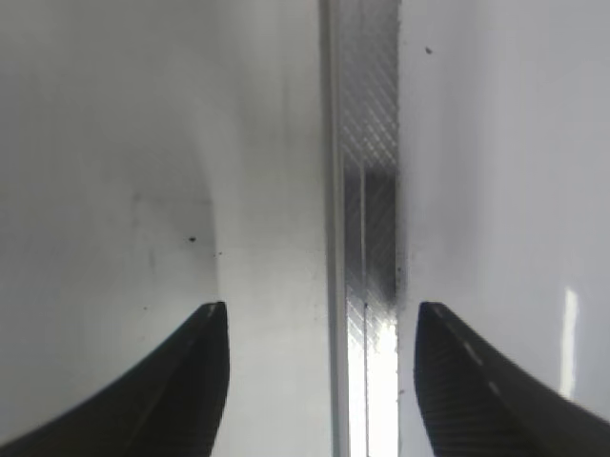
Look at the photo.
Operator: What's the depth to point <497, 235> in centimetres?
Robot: approx. 14.7 cm
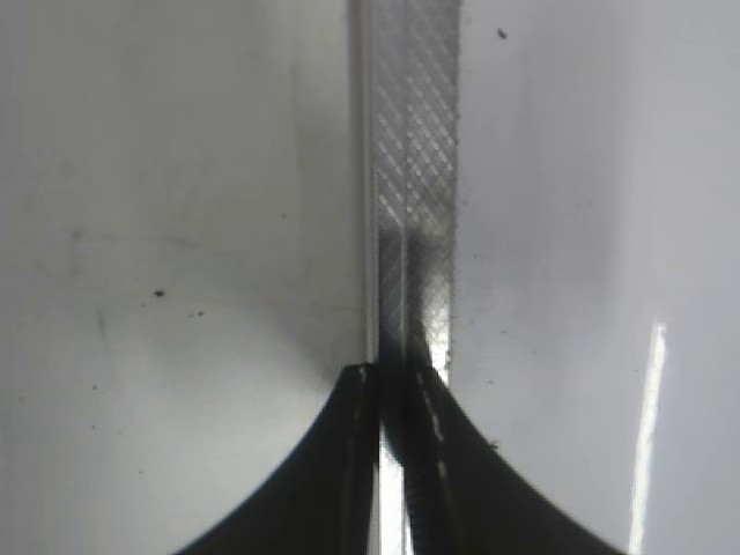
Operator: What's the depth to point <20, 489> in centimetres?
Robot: approx. 12.2 cm
